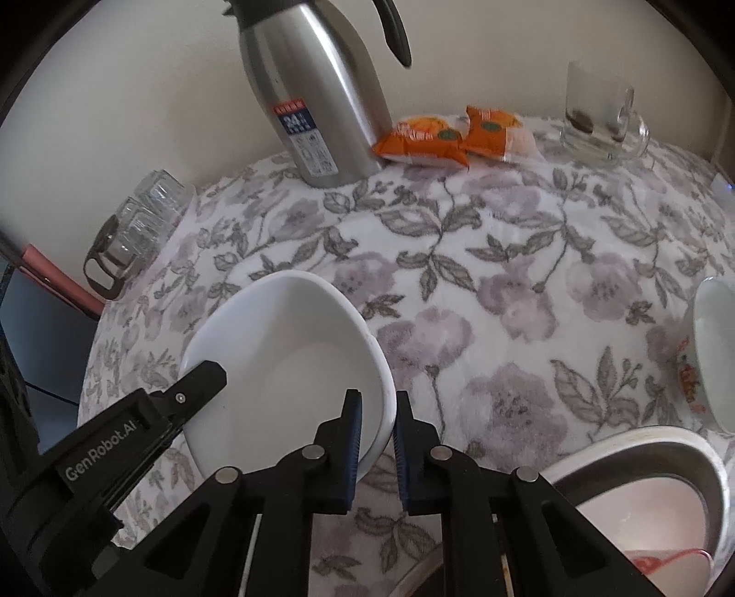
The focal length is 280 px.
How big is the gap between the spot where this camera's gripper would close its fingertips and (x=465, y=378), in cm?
7.4

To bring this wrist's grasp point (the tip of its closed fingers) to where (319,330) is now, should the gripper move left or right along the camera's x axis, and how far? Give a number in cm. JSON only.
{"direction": "left", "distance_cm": 2.9}

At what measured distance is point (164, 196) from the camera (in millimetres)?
346

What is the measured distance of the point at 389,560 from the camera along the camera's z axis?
0.443 ft

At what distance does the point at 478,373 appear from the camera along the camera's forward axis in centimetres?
17.2

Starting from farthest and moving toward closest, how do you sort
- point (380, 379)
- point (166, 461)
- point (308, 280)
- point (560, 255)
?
point (166, 461) → point (560, 255) → point (308, 280) → point (380, 379)

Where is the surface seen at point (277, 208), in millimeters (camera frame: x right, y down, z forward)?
(-115, -140, 307)

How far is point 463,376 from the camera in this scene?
17.4 centimetres

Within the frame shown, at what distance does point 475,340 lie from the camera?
181 millimetres

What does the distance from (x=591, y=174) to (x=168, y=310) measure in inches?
20.96

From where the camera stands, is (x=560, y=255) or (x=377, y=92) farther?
(x=377, y=92)

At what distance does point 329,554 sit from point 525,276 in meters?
0.245

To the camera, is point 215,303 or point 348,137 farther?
point 215,303

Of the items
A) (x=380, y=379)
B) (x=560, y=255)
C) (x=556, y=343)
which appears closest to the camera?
(x=380, y=379)

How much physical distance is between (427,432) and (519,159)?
270 mm

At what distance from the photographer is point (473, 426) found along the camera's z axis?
15.9 centimetres

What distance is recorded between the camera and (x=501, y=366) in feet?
0.555

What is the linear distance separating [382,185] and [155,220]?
37.8cm

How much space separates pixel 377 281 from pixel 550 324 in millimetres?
135

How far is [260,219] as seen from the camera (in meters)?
0.309

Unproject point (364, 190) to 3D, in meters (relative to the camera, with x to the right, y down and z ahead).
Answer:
(-0.009, -0.141, 0.275)

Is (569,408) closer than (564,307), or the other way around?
(569,408)

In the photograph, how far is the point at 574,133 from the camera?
203mm

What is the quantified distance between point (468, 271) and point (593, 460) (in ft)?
0.515

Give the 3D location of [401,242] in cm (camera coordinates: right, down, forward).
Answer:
(2.4, -6.9, 23.0)

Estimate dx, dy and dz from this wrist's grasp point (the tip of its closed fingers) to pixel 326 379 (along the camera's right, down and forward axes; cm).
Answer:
(-2.8, -0.3, 3.6)

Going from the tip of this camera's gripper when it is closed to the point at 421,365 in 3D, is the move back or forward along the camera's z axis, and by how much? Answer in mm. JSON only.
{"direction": "forward", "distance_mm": 56}
